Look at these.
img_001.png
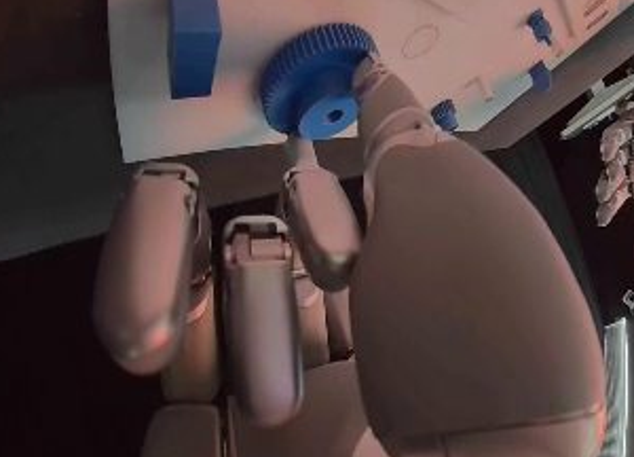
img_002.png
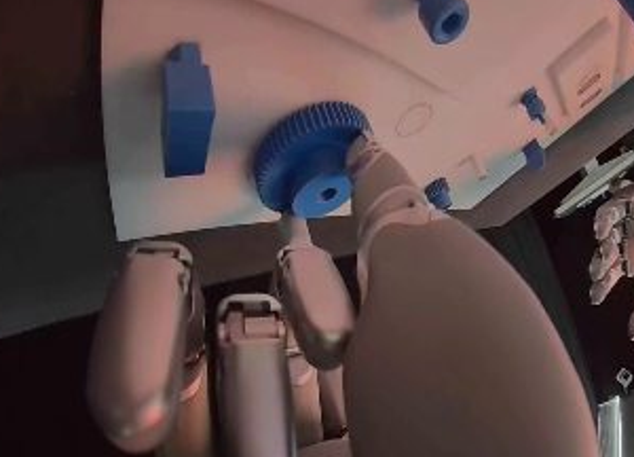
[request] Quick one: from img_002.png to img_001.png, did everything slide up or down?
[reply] up
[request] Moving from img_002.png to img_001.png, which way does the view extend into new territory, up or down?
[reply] down
